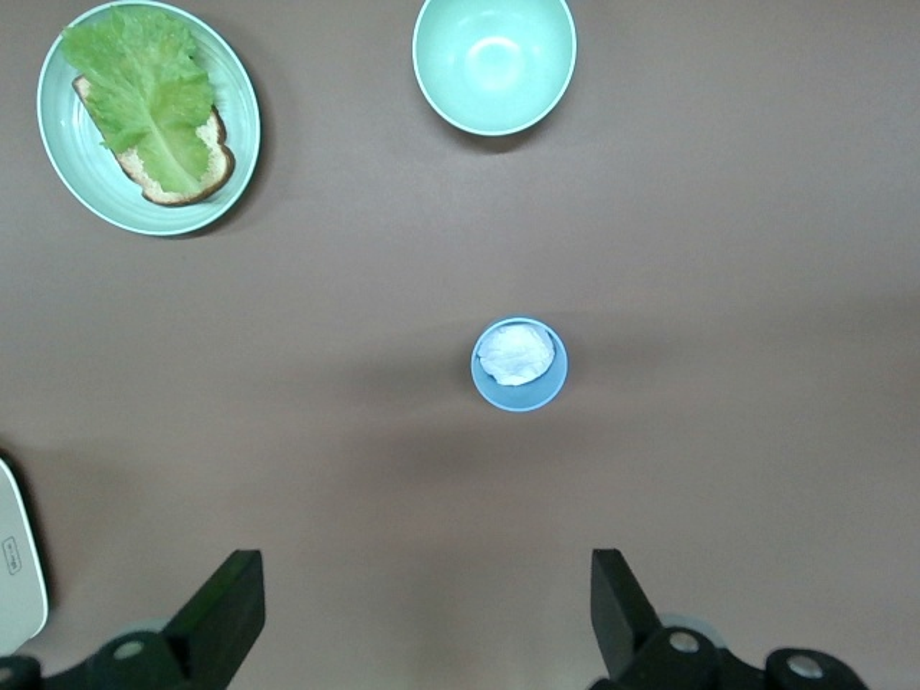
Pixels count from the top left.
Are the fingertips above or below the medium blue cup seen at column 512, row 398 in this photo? below
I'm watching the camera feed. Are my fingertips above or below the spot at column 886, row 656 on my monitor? above
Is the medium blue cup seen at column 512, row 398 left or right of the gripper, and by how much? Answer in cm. right by 5.6
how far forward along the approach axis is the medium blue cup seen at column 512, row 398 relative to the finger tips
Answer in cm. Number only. 38.3
